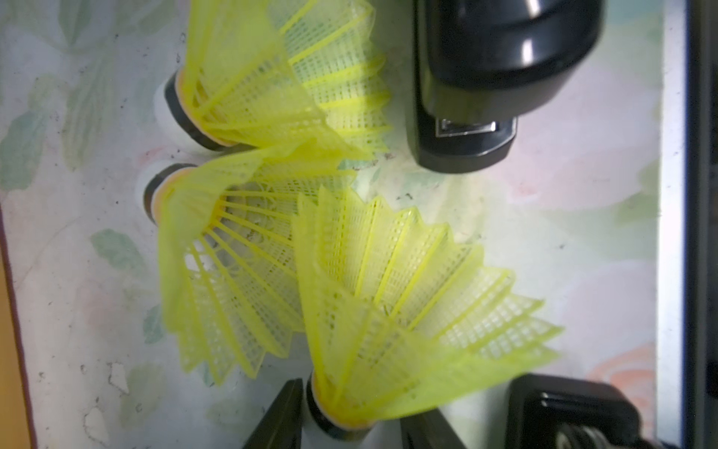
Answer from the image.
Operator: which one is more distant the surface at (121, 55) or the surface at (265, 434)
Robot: surface at (121, 55)
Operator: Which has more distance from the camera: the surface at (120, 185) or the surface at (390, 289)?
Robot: surface at (120, 185)
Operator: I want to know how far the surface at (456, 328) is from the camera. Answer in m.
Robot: 0.085
